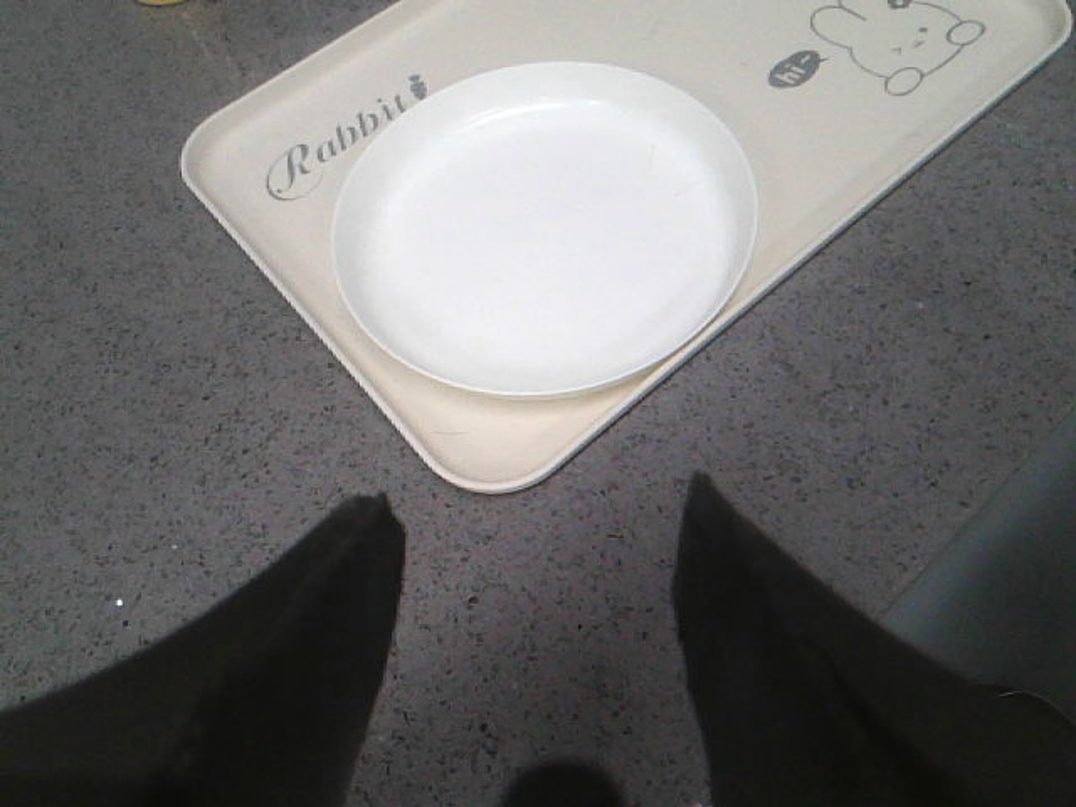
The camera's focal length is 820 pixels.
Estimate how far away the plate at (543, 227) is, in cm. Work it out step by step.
Physical span: about 18.2 cm
Opposite edges: (333, 230), (754, 230)
Span in pixels = 754 - 333 = 421 px
Distance from the camera = focal length * physical span / span in pixels = 820 * 18.2 / 421 = 35.4 cm
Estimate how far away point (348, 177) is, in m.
0.377
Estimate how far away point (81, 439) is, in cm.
34.7
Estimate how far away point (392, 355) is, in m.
0.330
